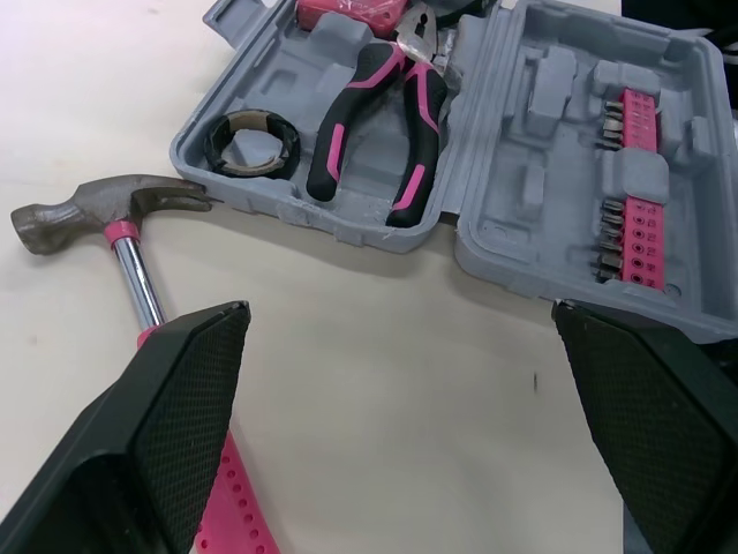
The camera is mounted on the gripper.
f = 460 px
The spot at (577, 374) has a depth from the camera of 0.092 metres.
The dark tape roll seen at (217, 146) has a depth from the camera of 0.206 metres.
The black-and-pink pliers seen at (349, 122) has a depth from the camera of 0.210 metres.
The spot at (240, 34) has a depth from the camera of 0.236 metres.
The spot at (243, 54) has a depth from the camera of 0.229 metres.
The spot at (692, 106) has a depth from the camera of 0.241 metres.
